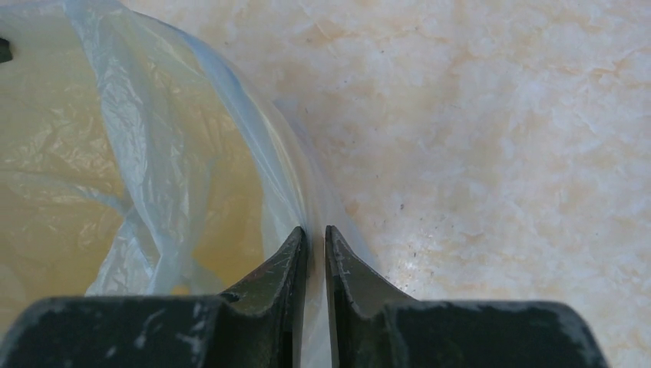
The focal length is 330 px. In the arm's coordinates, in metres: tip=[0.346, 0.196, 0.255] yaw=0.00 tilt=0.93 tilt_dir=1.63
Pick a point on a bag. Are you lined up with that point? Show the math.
Bag: pixel (163, 183)
Going straight down, the gripper lands at: (316, 231)
Gap right in the image ≈ -0.077 m
Gap up in the image ≈ 0.022 m
Image right, in the arm's axes = (cos(yaw), sin(yaw)) = (cos(0.00), sin(0.00)) = (1.000, 0.000)
Image up, in the arm's axes = (-sin(yaw), cos(yaw)) = (0.000, 1.000)
Move = gap right * image right + gap up * image up = -0.077 * (1.000, 0.000) + 0.022 * (0.000, 1.000) = (-0.077, 0.022) m
New position = tip + move = (0.346, 0.196) + (-0.077, 0.022) = (0.269, 0.218) m
Distance to move = sqrt((-0.077)^2 + 0.022^2) = 0.080 m
Lined up (within 0.02 m)? 0.080 >= 0.02, so no
